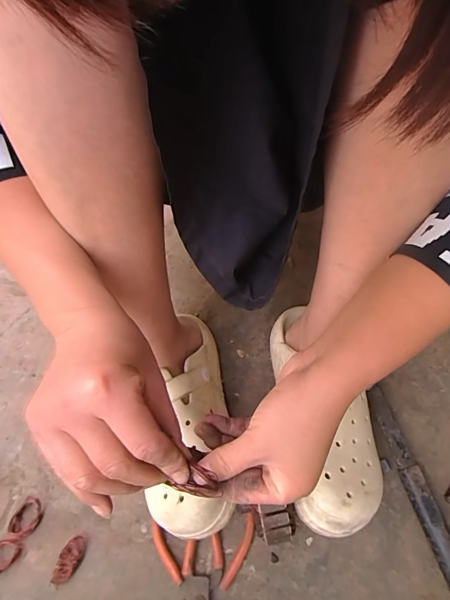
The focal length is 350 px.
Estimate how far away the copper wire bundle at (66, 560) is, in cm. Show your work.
Opposite edges: (82, 535), (55, 586)
Real size ≈ 6.1 cm
Size in the image = sqrt((82 - 55)^2 + (586 - 535)^2) = 58 px
Depth = focal length * real size / size in the image = 350 * 6.1 / 58 = 36.8 cm
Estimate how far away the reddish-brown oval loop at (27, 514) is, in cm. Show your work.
Opposite edges: (38, 498), (10, 535)
Real size ≈ 5.2 cm
Size in the image = sqrt((38 - 10)^2 + (535 - 498)^2) = 46 px
Depth = focal length * real size / size in the image = 350 * 5.2 / 46 = 39.6 cm
